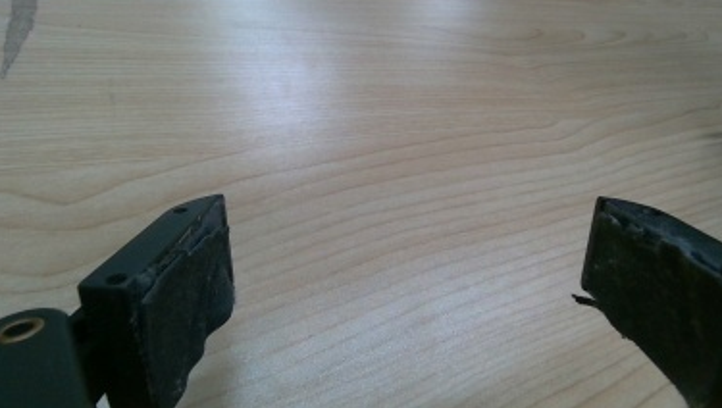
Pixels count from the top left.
So how far is the surface at (187, 320) from the surface at (29, 262)? -> 6.8 cm
How far does the surface at (29, 262) lie from the point of view of this shot? -> 11.0 cm
Distance of the surface at (187, 320) from the lens? -> 7.3 cm
Would you say the surface at (597, 181) lies more than 40 cm from where the camera is? -> no
For this image, determine the depth of the surface at (565, 287). -> 14.8 cm
Estimate the distance that separates the surface at (665, 206) and the surface at (597, 181). -> 3.5 cm
Can you tell me which is farther away, the surface at (341, 95) or the surface at (536, 330)? -> the surface at (341, 95)
how far away is the surface at (536, 330) from the surface at (565, 287) -> 2.4 cm
